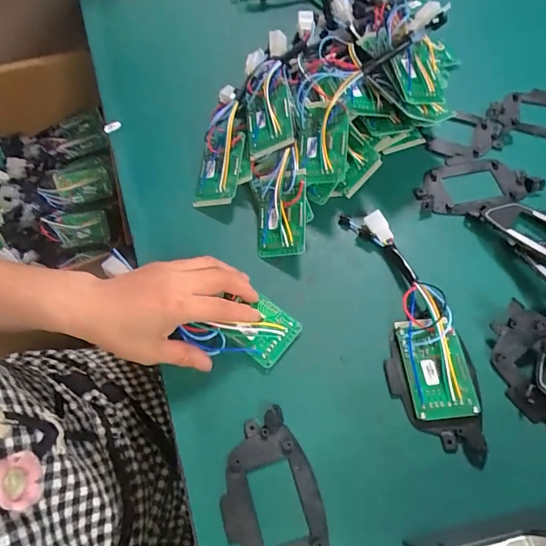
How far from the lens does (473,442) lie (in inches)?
12.75

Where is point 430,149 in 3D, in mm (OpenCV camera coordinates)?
(171, -134, 460)

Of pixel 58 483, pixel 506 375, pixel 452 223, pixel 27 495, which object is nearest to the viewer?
pixel 27 495

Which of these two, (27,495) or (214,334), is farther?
(214,334)

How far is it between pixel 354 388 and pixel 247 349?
0.308 feet

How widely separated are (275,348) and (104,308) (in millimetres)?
141

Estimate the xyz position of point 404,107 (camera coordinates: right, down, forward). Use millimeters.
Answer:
(123, -155, 397)

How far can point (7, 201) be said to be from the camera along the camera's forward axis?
28.23 inches

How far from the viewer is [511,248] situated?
1.303ft

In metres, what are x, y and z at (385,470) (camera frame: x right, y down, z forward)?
(0.087, 0.153, 0.329)

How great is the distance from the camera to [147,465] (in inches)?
18.79

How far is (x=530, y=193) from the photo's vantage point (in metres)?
0.427

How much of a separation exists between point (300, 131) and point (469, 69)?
95.3 cm

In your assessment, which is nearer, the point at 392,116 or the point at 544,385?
the point at 544,385

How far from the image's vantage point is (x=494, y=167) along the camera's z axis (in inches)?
17.92

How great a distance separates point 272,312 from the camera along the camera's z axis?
1.236 ft

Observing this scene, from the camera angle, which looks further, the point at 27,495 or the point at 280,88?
the point at 280,88

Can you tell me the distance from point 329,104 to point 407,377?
25.8 cm

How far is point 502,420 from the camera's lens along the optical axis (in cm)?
33.2

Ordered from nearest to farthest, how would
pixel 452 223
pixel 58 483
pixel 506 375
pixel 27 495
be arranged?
pixel 27 495 < pixel 58 483 < pixel 506 375 < pixel 452 223

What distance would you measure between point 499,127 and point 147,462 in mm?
542

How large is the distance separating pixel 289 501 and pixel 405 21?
0.420 m

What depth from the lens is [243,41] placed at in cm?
59.7
